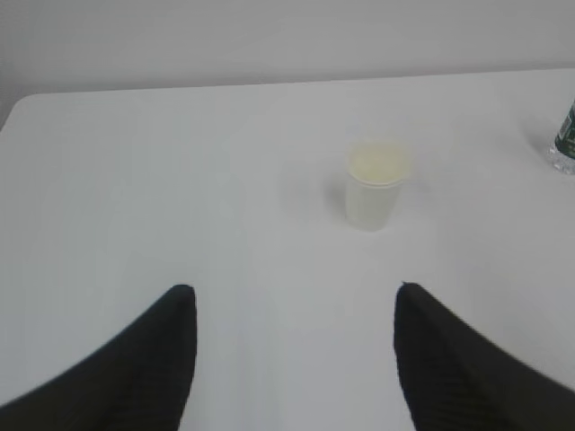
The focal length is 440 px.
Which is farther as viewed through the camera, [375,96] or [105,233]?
[375,96]

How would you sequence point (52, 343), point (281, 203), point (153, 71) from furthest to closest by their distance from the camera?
point (153, 71) → point (281, 203) → point (52, 343)

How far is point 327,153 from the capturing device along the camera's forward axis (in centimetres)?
59.9

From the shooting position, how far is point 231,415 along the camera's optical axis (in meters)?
0.369

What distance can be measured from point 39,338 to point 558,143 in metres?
0.644

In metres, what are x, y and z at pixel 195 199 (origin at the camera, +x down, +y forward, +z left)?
(-0.001, 0.535, 0.112)

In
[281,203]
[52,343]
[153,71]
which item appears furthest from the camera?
[153,71]

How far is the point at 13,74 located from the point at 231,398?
58.6cm

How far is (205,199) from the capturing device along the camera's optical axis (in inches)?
21.07

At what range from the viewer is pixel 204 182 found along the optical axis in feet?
1.818

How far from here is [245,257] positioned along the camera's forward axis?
47.8 cm

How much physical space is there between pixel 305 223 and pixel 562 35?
21.67 inches

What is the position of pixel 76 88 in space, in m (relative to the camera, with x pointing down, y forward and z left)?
(-0.176, 0.698, 0.330)

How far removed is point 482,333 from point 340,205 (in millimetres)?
204

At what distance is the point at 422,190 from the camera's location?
556 millimetres

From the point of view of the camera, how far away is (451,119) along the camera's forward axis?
0.656 meters

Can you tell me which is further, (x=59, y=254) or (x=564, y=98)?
(x=564, y=98)

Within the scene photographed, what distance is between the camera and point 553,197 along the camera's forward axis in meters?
0.554

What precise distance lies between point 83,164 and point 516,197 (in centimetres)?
54.8

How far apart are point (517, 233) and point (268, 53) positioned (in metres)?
0.433

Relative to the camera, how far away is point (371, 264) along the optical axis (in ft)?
1.570

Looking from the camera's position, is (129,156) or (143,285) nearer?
(143,285)

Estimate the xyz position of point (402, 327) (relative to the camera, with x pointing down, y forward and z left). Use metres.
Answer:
(0.031, 0.110, -0.028)
